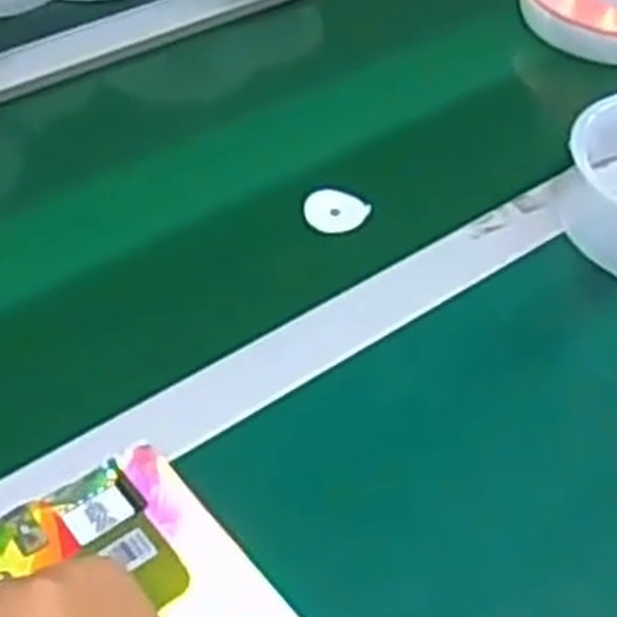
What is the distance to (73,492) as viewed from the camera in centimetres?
52.9

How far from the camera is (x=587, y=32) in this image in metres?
0.85

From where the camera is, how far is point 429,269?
65.0cm

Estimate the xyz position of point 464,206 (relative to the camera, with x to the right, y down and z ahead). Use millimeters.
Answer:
(104, -68, 715)

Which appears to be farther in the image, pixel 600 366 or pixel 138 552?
pixel 600 366

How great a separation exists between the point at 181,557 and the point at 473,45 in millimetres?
593

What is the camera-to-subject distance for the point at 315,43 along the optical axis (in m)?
0.98

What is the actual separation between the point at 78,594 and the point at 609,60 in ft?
2.06

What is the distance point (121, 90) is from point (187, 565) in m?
0.56

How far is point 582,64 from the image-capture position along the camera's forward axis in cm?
87.9

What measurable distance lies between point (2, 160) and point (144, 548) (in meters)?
0.49

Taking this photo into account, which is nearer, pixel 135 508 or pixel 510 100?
pixel 135 508

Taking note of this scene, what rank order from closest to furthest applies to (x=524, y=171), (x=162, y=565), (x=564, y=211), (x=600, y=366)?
(x=162, y=565) → (x=600, y=366) → (x=564, y=211) → (x=524, y=171)

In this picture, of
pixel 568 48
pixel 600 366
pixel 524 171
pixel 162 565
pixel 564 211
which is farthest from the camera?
pixel 568 48

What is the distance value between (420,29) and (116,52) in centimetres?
29.6

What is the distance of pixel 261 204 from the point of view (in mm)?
707

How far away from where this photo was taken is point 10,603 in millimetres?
412

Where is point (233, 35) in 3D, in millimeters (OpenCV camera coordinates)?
(-69, -252, 985)

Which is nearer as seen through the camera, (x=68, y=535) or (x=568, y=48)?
(x=68, y=535)

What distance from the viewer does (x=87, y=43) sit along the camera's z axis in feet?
2.62

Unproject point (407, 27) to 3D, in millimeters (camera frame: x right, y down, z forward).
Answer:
(89, -254, 963)

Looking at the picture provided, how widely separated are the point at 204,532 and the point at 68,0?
0.52m

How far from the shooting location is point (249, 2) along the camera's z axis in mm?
869
